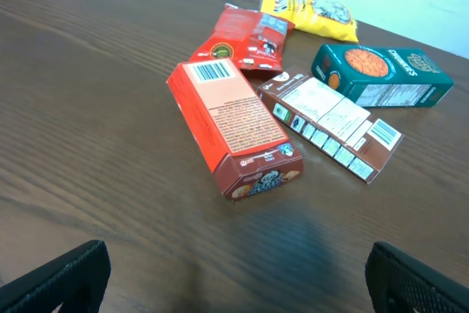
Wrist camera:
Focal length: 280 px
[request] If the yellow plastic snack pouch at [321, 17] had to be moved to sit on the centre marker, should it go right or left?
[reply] left
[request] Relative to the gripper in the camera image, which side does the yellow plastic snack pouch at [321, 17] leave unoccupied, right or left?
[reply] left
